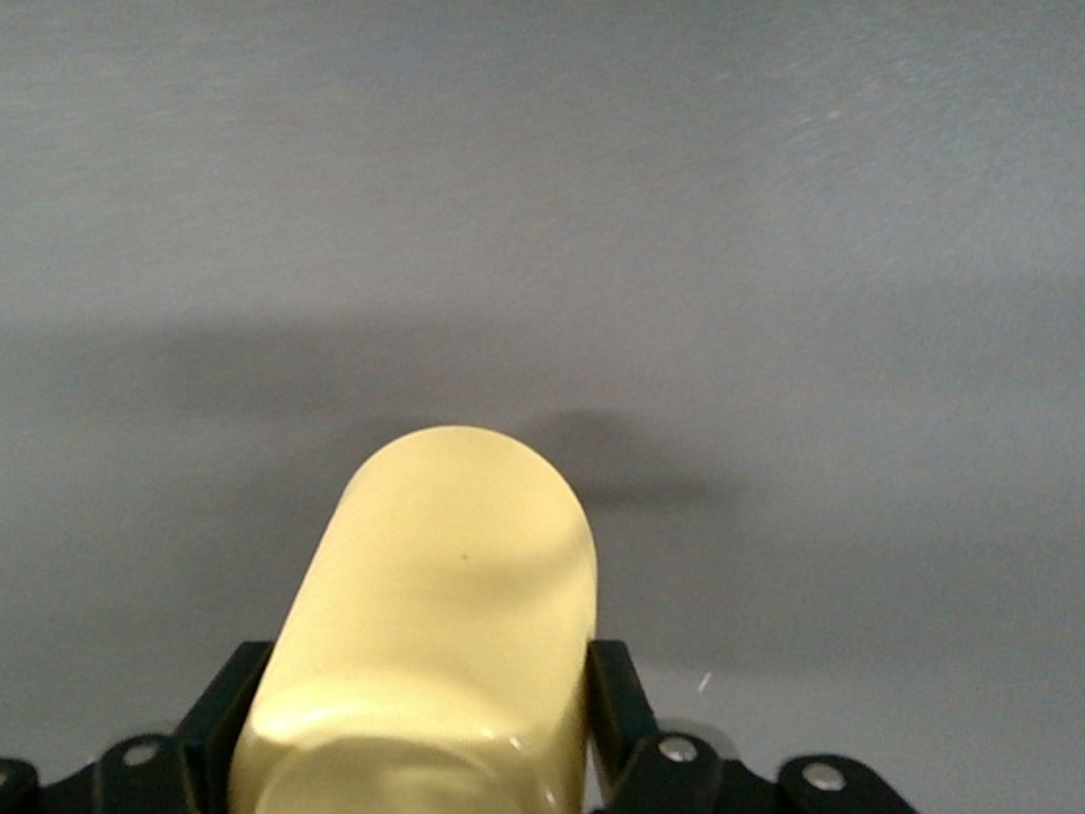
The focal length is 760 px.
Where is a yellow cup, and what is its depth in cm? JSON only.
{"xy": [410, 752], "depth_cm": 10.8}
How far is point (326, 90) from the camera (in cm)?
20.9
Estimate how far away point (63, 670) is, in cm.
27.5
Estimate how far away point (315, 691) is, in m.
0.113
